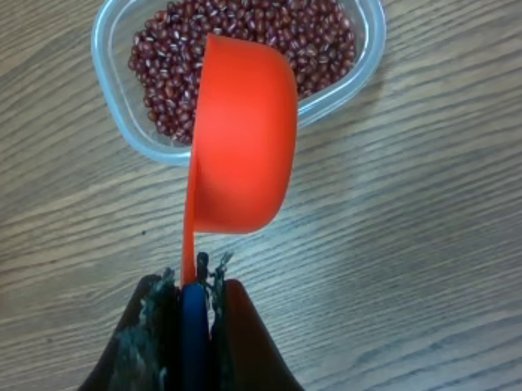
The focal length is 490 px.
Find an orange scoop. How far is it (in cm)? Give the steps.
Location: (246, 112)
Edge pixels: (192, 160), (289, 171)
Size in the image = √((289 − 192)² + (171 − 160)²) = 98 px
Real size ≈ 2.6 cm
Distance from the camera = focal length × real size / size in the image = 490 × 2.6 / 98 = 13.0 cm
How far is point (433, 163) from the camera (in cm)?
30.4
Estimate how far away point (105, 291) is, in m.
0.351
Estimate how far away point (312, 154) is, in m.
0.322
